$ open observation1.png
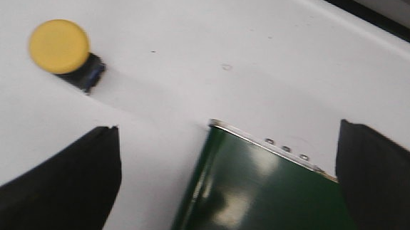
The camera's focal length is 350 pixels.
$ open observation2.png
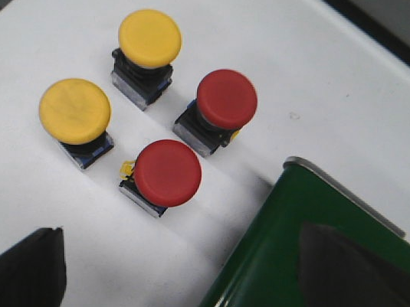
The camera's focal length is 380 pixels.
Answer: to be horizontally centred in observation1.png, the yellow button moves right.
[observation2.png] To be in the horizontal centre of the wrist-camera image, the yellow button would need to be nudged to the right.
